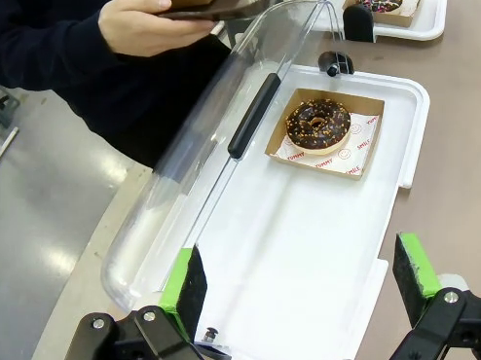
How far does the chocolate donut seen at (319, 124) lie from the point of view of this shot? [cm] 49.6 centimeters
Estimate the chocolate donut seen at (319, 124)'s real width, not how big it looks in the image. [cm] 8.9 centimeters
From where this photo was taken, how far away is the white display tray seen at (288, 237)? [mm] 438 millimeters
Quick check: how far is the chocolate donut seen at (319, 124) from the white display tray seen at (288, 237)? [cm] 16.5 centimeters
